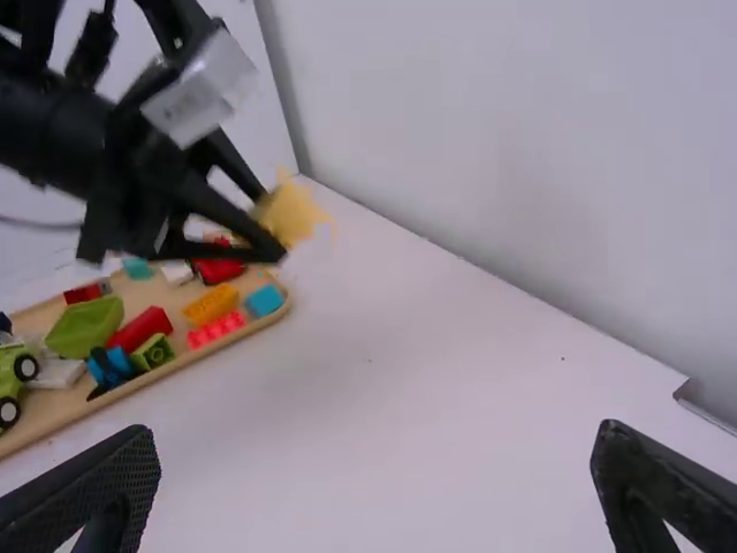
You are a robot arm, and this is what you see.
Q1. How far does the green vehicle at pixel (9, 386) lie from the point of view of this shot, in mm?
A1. 431 millimeters

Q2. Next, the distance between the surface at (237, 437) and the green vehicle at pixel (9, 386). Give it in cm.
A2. 24.3 centimeters

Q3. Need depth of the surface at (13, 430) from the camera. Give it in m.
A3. 0.422 meters

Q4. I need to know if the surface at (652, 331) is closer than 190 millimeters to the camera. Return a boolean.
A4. false

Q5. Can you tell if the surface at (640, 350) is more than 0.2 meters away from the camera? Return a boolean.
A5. true

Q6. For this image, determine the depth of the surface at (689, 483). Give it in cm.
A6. 6.6 centimeters

